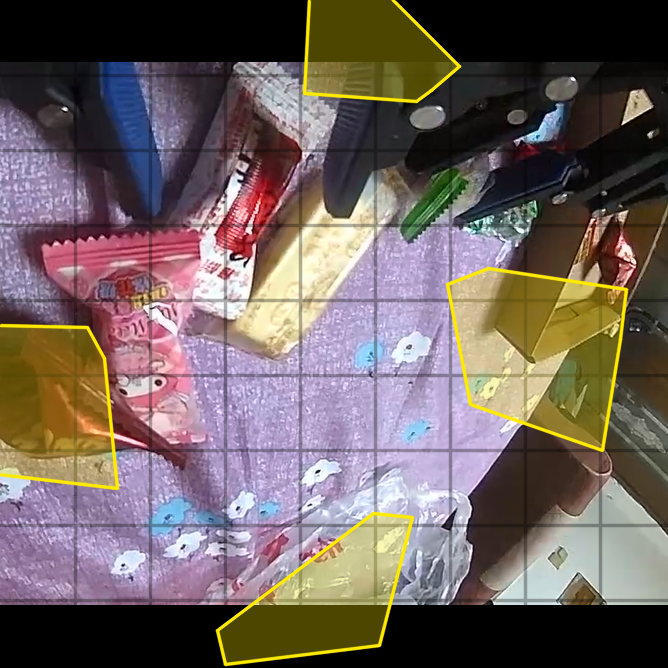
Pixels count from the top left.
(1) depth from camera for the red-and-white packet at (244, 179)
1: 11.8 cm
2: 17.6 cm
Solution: 1
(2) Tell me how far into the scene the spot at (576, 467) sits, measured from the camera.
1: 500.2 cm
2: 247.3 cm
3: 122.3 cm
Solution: 3
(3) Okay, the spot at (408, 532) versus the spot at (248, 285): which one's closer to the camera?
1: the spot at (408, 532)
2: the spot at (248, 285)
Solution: 2
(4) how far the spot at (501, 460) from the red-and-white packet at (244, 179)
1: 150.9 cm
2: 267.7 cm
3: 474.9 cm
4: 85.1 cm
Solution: 1
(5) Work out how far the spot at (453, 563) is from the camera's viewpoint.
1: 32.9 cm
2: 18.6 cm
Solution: 1
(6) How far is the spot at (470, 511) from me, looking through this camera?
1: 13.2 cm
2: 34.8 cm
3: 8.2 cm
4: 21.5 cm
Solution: 2
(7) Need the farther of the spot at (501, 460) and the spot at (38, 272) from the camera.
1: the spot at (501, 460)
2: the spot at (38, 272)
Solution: 1
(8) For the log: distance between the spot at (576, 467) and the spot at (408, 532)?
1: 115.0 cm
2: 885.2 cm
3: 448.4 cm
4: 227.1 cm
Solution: 1
